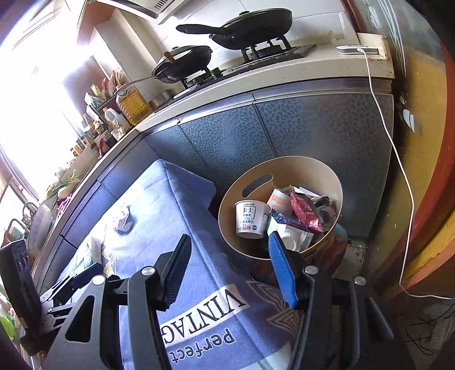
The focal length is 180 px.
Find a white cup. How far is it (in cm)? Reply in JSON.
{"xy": [252, 213], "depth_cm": 30.2}
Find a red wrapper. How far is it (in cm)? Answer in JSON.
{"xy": [304, 212], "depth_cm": 22.9}
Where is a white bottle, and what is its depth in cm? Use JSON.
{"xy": [111, 114], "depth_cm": 94.8}
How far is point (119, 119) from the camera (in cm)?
97.0
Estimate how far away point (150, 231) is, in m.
0.292
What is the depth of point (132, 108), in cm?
96.1
